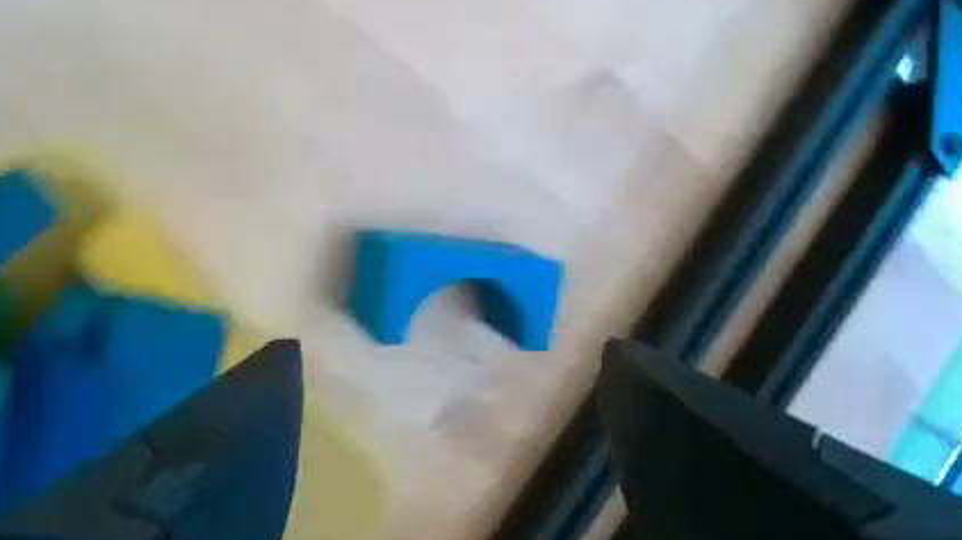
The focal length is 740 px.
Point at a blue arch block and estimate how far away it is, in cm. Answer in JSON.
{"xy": [416, 263], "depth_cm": 23.1}
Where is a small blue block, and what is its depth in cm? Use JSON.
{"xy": [115, 361], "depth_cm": 18.0}
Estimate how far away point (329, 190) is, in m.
0.235
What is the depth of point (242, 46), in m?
0.217
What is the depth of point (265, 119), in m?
0.224
